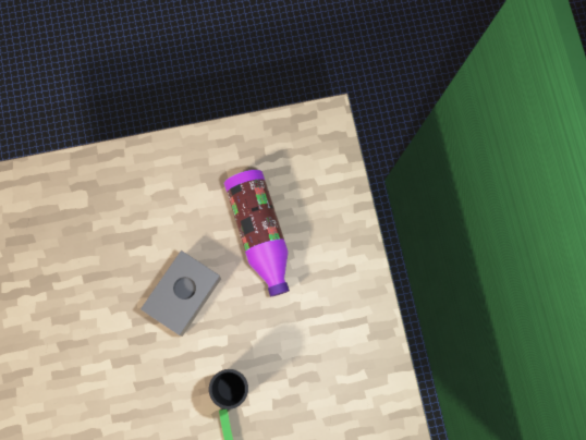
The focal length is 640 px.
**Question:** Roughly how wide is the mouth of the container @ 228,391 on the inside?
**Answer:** 45 mm.

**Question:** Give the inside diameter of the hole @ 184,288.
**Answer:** 33 mm.

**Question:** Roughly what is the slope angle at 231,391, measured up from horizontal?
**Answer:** 0°.

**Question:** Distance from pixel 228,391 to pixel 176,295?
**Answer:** 160 mm.

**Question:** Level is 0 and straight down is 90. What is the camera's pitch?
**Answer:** 77°.

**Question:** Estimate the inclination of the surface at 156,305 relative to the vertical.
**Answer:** 90°.

